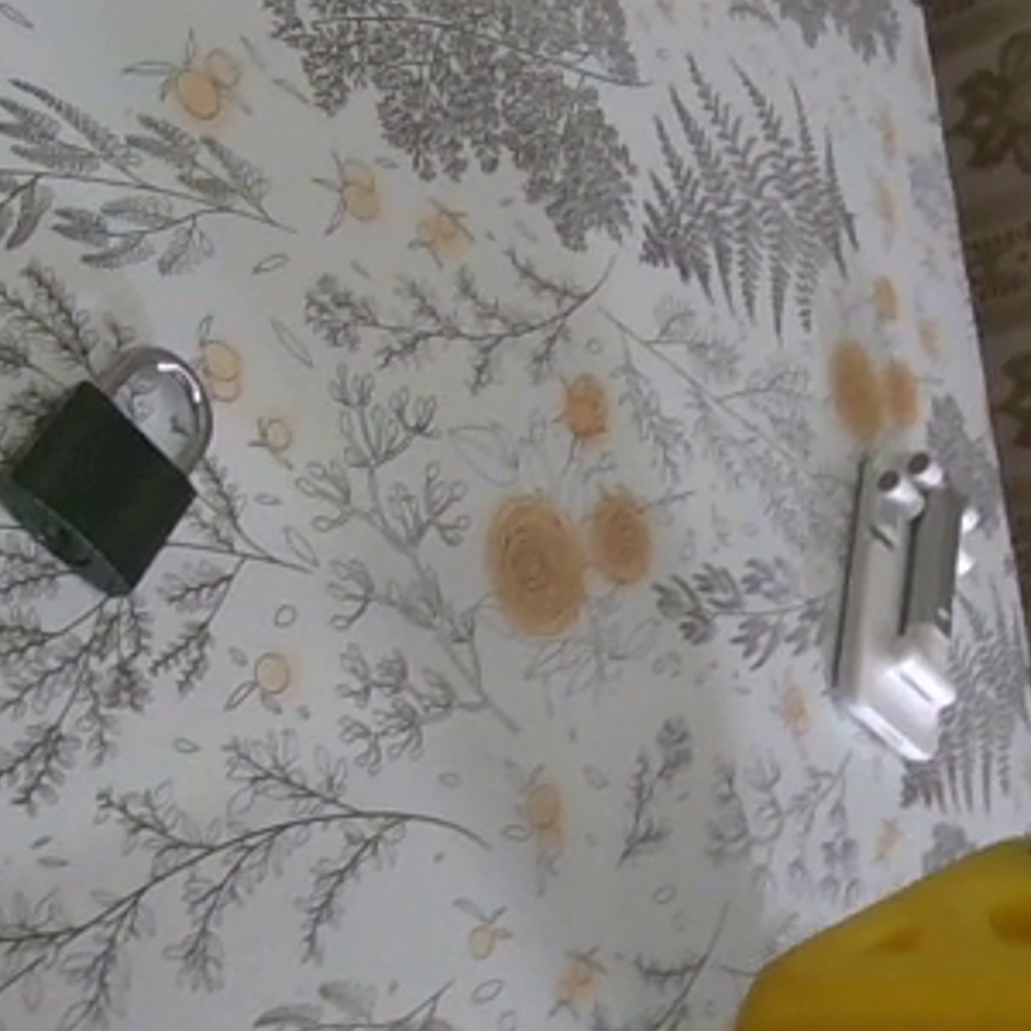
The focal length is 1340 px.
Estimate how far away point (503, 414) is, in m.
0.364
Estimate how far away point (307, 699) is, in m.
0.303
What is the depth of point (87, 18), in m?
0.276
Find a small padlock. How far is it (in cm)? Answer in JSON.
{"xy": [97, 486], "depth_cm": 25.3}
